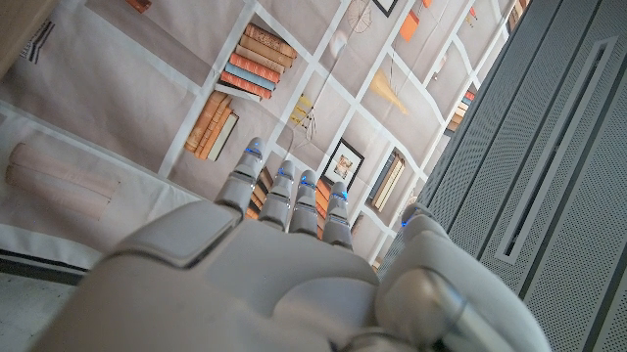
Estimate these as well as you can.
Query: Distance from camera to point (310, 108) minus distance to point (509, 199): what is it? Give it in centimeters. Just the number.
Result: -61.5
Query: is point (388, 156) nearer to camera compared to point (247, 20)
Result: no
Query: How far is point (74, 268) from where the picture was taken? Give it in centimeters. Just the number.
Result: 40.7
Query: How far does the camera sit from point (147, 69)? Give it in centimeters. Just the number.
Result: 39.2
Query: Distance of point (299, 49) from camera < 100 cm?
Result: yes
